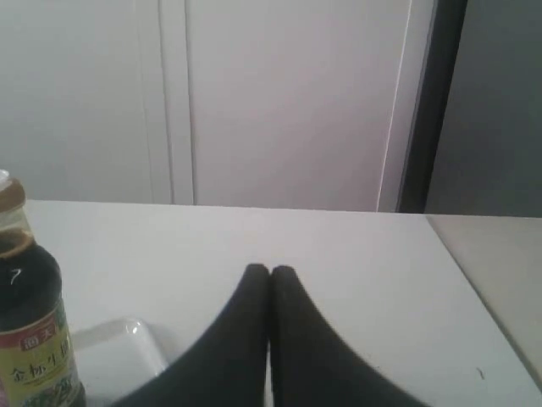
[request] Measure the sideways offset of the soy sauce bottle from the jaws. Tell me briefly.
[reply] It comes to 168 millimetres to the left.
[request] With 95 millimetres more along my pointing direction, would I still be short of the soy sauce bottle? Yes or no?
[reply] Yes.
